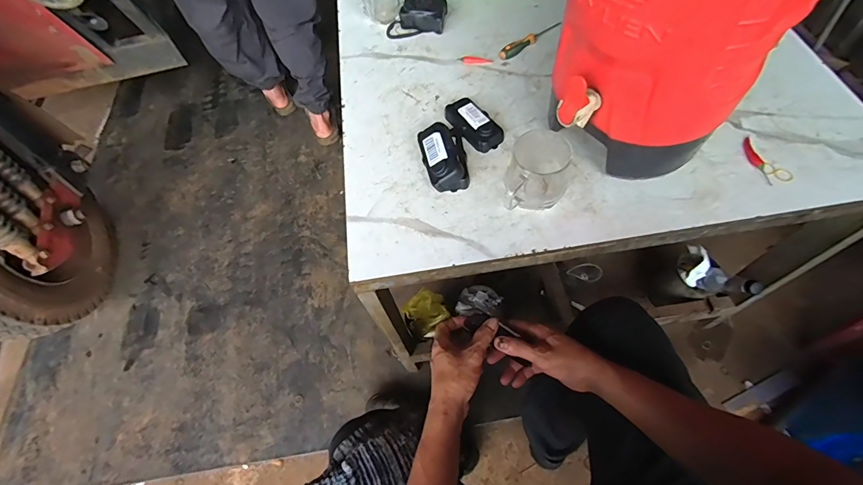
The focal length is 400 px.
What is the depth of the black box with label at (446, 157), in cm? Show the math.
Endpoints: (435, 122), (453, 192)
Actual span ≈ 10.8 cm
Apparent span = √((453 - 435)² + (192 - 122)²) = 72 px
Distance = focal length · actual span / apparent span = 400 · 10.8 / 72 = 60.0 cm
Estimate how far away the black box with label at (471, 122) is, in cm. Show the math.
Endpoints: (452, 102), (497, 147)
Actual span ≈ 10.1 cm
Apparent span = √((497 - 452)² + (147 - 102)²) = 64 px
Distance = focal length · actual span / apparent span = 400 · 10.1 / 64 = 63.1 cm
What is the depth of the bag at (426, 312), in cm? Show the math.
Endpoints: (442, 295), (411, 327)
Actual span ≈ 10.5 cm
Apparent span = √((442 - 411)² + (327 - 295)²) = 45 px
Distance = focal length · actual span / apparent span = 400 · 10.5 / 45 = 93.3 cm
